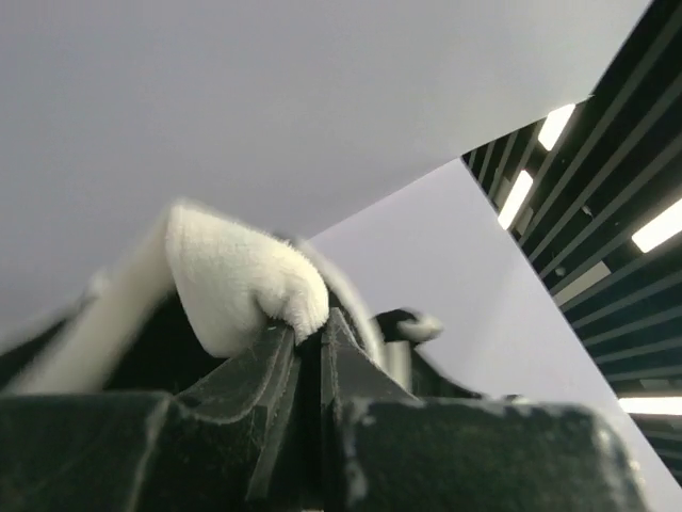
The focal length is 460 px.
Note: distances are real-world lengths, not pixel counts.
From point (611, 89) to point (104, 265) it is 105.3 inches.
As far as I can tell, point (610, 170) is 105.7 inches from the camera.
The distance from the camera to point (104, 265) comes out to 25.1 inches.
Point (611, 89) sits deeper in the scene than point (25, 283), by 73.4 inches.
